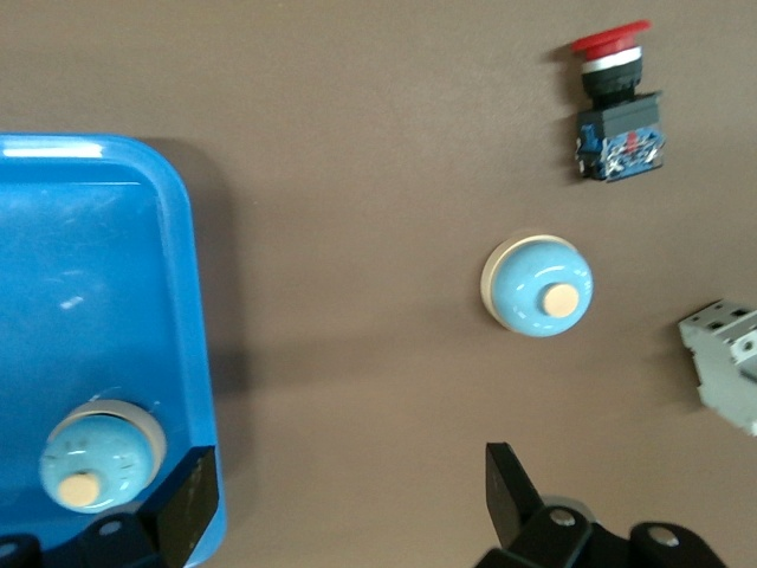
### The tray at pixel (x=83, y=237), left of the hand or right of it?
left

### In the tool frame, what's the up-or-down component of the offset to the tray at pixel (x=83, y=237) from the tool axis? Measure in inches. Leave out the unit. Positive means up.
3.0

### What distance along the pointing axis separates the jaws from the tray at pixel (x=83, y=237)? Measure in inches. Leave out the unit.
4.0

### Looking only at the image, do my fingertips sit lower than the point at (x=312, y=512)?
no

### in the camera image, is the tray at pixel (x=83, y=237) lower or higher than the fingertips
higher

